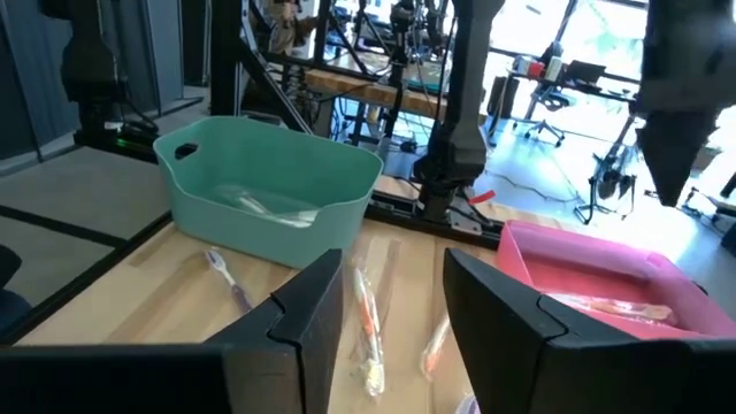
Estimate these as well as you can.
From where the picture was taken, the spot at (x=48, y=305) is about 36 cm away.
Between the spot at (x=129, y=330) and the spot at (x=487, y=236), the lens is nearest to the spot at (x=129, y=330).
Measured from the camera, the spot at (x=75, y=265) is 152 cm away.
